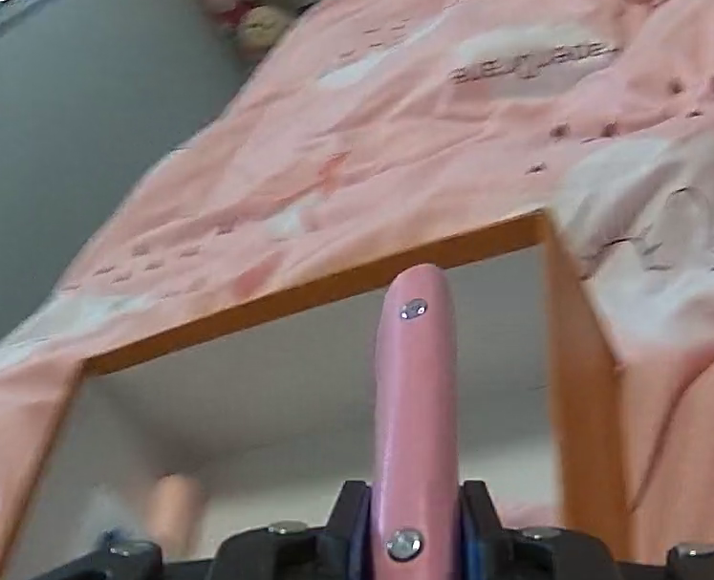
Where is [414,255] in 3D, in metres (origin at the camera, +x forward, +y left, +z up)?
(0.327, -0.026, 0.016)

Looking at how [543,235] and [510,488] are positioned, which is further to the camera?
[510,488]

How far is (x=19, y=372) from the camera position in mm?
517

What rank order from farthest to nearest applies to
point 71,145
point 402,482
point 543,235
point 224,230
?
point 71,145
point 224,230
point 543,235
point 402,482

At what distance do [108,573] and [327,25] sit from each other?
112.9 centimetres

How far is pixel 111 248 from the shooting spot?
2.632 feet

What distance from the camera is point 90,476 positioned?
1.330 ft

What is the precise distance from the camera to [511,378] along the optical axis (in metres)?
0.374

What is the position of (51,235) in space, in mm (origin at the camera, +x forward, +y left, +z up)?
(1720, 785, 145)

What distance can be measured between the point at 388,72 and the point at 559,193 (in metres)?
0.385

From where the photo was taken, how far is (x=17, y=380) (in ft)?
1.677

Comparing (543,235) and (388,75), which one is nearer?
(543,235)

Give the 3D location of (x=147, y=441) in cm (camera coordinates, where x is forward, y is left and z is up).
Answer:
(45.6, 14.0, -9.9)

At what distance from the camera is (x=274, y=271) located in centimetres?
58.8

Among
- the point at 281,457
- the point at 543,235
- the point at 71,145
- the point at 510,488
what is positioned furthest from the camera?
the point at 71,145

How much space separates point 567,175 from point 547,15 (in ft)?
1.100

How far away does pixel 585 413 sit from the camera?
255mm

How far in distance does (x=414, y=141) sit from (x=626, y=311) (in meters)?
0.351

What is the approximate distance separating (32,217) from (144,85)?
58.0 cm

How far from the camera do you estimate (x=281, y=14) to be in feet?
7.276

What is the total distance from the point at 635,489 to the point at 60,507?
0.312 m

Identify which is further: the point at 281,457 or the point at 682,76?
the point at 682,76

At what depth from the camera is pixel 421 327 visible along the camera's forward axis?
0.148m
